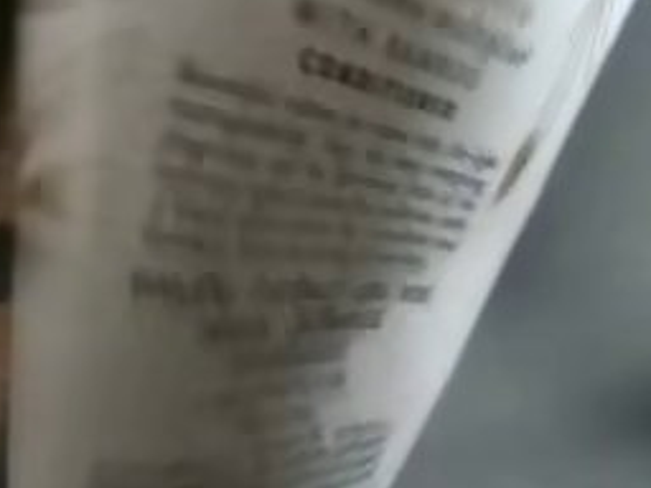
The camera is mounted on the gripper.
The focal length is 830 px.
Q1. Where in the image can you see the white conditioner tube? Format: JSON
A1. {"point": [291, 247]}

